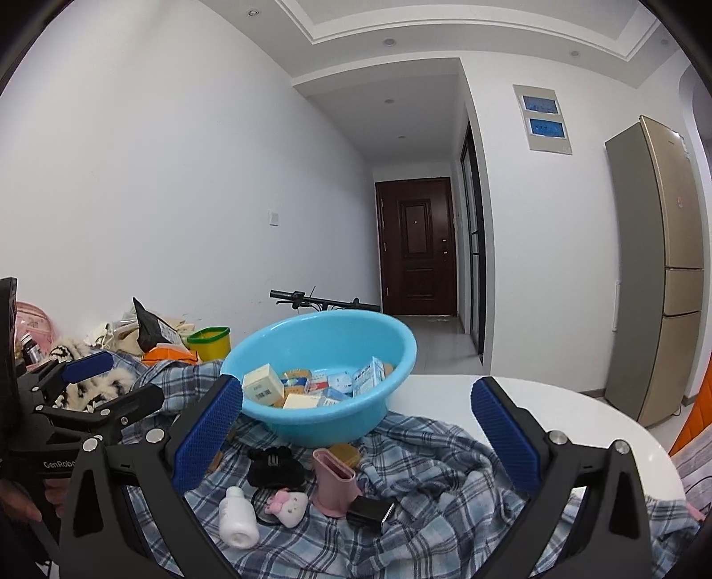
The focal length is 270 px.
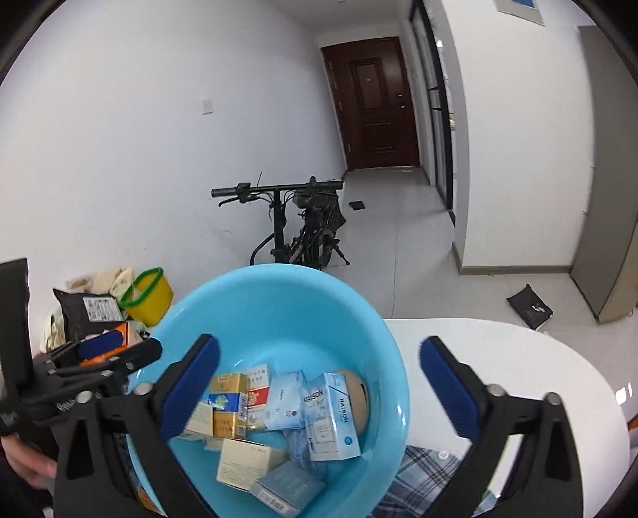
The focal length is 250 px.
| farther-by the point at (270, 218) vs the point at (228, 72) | 581 millimeters |
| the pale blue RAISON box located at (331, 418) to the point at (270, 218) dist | 1570 millimeters |
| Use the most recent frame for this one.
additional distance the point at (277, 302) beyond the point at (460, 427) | 225 millimeters |
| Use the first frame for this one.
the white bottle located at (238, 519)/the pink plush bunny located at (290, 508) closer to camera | the white bottle |
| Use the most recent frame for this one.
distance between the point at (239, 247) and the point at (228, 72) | 1114 millimeters |
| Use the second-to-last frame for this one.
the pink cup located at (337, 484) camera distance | 231 millimeters |
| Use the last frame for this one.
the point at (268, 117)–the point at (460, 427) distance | 1952 millimeters |
